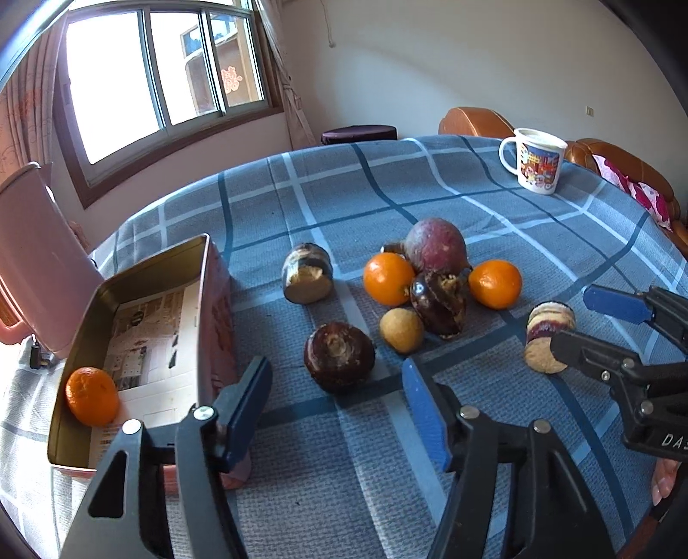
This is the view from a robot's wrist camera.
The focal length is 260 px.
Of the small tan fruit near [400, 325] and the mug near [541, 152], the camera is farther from the mug.
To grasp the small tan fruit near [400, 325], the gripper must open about 2.9cm.
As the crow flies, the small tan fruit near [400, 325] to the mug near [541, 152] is 38.8cm.
